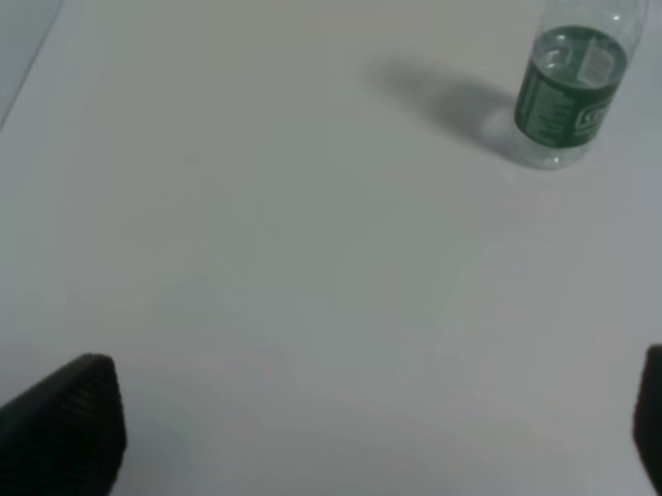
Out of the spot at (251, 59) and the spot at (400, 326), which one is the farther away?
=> the spot at (251, 59)
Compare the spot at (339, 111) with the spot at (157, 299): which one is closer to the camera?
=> the spot at (157, 299)
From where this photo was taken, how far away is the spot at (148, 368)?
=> 14.2 inches
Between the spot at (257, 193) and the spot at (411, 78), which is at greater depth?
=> the spot at (411, 78)
